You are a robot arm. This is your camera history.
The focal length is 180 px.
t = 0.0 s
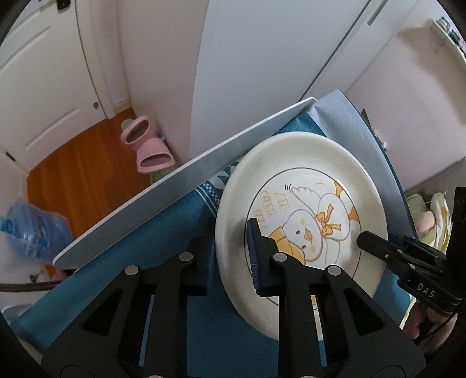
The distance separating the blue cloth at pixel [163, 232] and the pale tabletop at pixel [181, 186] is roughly 3.2 centimeters.
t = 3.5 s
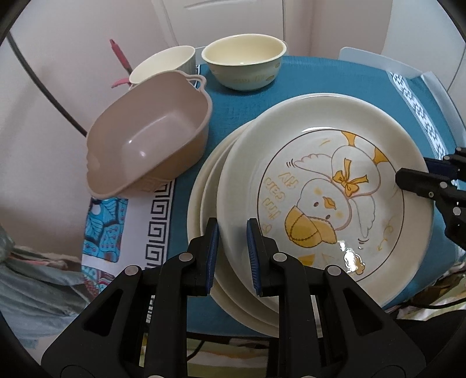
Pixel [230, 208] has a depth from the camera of 10.6 centimeters.
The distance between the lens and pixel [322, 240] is 10.5 centimeters.
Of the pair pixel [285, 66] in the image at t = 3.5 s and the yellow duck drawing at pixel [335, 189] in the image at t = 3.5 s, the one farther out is pixel [285, 66] in the image at t = 3.5 s.
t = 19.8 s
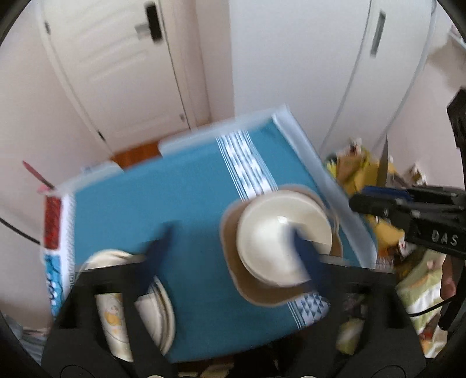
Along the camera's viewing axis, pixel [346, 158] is 78.0 centimeters out.
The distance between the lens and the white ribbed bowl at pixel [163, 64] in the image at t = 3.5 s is 22.2 centimeters.
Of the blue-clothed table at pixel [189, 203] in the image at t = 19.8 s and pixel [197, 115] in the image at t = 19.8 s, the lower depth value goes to the blue-clothed table at pixel [189, 203] in the image at t = 19.8 s.
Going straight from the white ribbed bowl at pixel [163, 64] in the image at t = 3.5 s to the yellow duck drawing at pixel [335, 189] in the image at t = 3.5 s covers 28.7 centimeters.
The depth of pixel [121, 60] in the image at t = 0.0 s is 61.7 centimeters.
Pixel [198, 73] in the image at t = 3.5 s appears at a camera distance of 23.9 centimeters.
